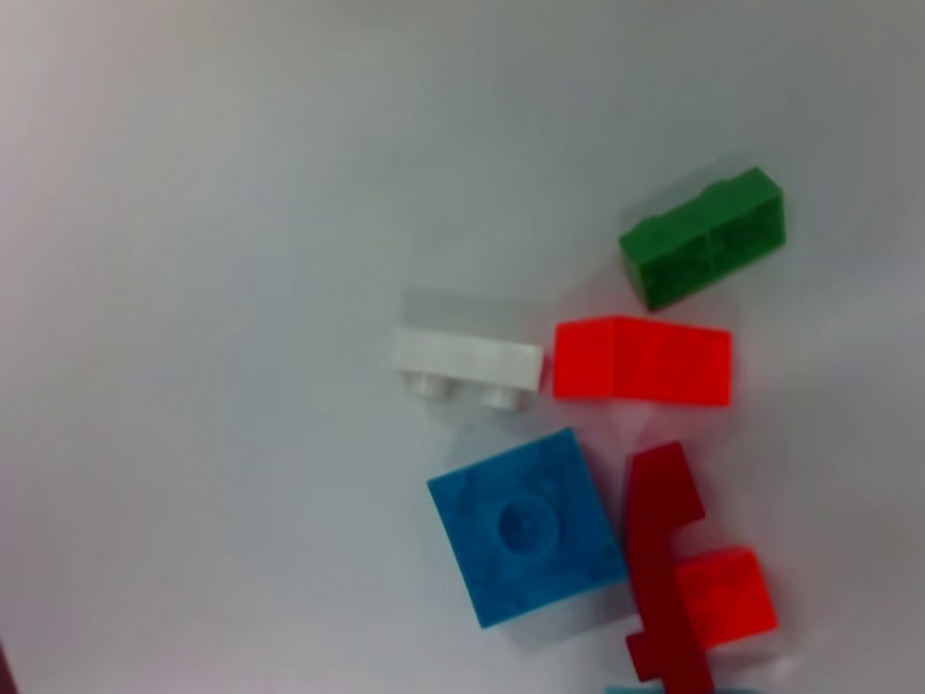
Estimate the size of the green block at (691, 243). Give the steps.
Real span ~ 3.4 cm
Edge pixels: (630, 276), (783, 196)
Apparent span = sqrt((783 - 630)**2 + (276 - 196)**2) = 173 px
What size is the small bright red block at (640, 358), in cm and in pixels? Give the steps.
Real span ~ 3.6 cm
Edge pixels: (556, 354), (730, 364)
Apparent span = sqrt((730 - 556)**2 + (364 - 354)**2) = 174 px
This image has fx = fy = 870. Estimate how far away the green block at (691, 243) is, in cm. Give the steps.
Depth = focal length * real span / apparent span = 870 * 3.4 / 173 = 17.1 cm
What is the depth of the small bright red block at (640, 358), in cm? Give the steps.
Depth = focal length * real span / apparent span = 870 * 3.6 / 174 = 18.0 cm
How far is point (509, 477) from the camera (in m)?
0.180
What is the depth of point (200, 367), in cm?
19.6
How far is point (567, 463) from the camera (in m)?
0.179
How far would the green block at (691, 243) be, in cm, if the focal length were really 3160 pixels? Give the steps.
Depth = focal length * real span / apparent span = 3160 * 3.4 / 173 = 62.1 cm
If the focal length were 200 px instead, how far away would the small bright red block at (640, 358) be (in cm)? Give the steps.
Depth = focal length * real span / apparent span = 200 * 3.6 / 174 = 4.1 cm
